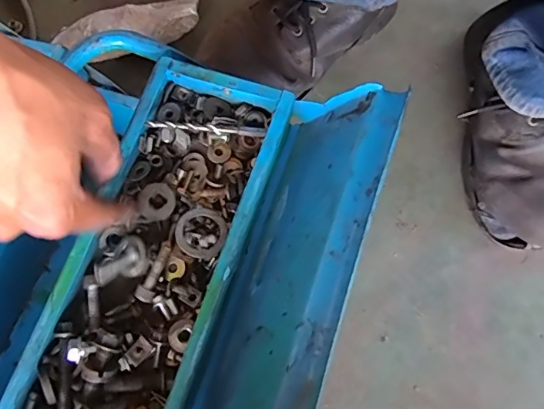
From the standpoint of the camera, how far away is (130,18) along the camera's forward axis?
0.53 m

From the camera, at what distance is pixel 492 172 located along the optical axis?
1.580 feet

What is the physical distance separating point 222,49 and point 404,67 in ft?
0.72

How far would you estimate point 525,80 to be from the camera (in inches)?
17.83

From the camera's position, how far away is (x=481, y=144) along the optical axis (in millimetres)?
495

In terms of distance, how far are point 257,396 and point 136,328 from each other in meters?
0.10

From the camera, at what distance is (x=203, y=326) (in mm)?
282

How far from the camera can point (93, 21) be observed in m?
0.54

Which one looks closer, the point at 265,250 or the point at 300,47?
the point at 265,250

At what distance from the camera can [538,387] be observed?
479 millimetres

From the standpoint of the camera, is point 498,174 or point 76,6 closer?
point 498,174

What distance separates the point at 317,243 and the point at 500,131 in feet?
0.99

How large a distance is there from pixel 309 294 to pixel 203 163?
140 mm

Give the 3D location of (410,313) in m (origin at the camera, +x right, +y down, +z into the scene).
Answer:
(0.131, 0.103, 0.491)

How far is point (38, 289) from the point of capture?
0.47 meters

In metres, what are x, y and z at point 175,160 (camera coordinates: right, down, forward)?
(-0.072, -0.033, 0.353)

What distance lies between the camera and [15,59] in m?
0.18

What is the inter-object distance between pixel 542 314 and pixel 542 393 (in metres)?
0.07

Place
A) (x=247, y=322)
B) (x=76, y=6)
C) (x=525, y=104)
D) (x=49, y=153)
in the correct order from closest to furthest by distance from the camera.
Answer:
1. (x=49, y=153)
2. (x=247, y=322)
3. (x=525, y=104)
4. (x=76, y=6)

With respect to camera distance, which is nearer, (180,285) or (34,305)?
(180,285)

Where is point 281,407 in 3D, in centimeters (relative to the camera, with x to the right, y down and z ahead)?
(0.3, 9.6, 24.3)

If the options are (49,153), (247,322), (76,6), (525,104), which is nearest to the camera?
(49,153)

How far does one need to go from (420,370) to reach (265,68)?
32.1 centimetres
